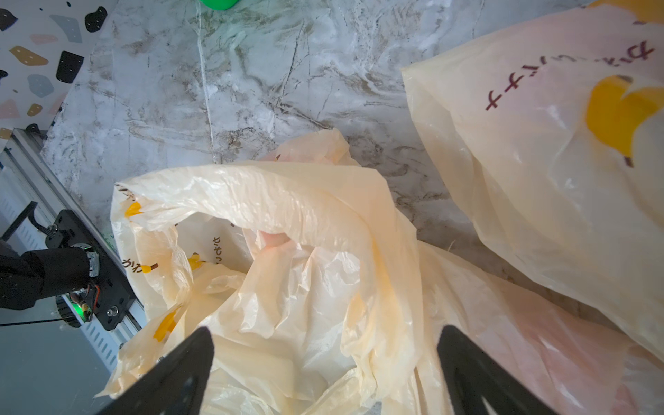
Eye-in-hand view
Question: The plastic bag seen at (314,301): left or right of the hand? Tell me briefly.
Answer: Going by the photo, left.

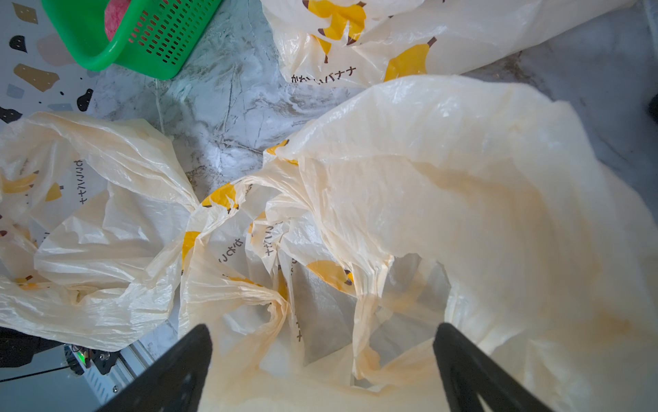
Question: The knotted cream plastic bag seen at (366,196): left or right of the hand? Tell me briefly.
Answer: Going by the photo, right.

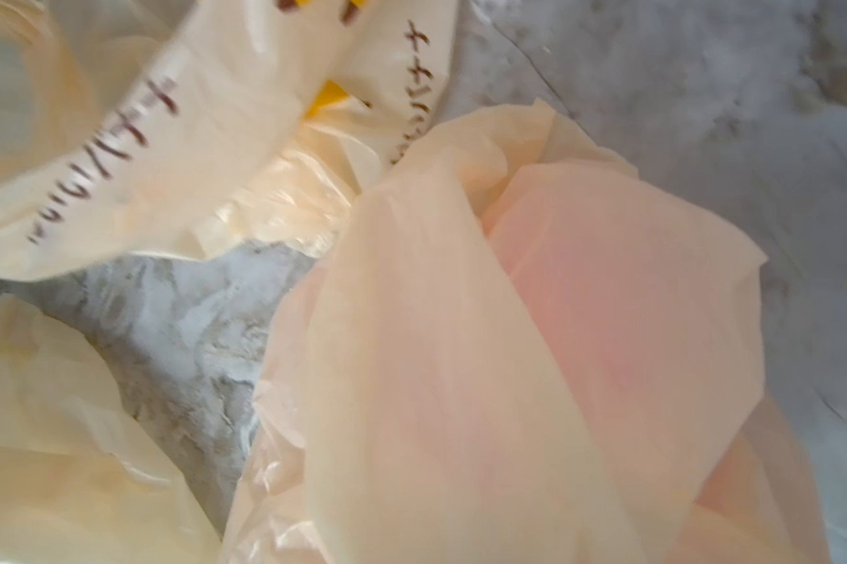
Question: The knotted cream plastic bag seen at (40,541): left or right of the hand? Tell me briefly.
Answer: Going by the photo, left.

